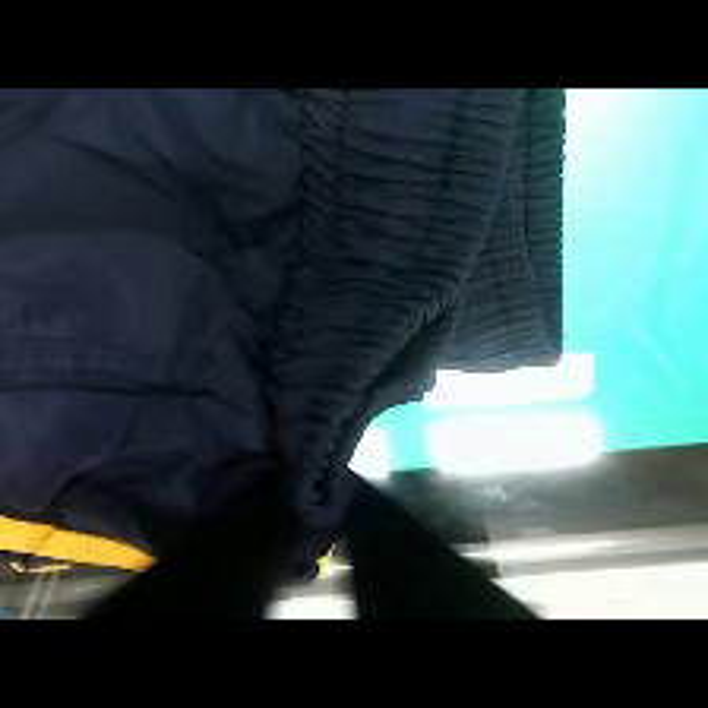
When you look at this photo, can you tell me which of the two, the spot at (674, 538) or the spot at (693, 317), is positioned farther away from the camera that took it? Format: JSON

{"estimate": "spot at (674, 538)"}

which of the spot at (475, 415) and the spot at (602, 232) does the camera see from farther away
Format: JSON

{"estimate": "spot at (475, 415)"}

What is the distance between the camera and the spot at (548, 567) in inches? Format: JSON

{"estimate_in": 12.2}

Let me know the depth of the spot at (428, 431). Give it in inches. Format: JSON

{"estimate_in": 10.8}

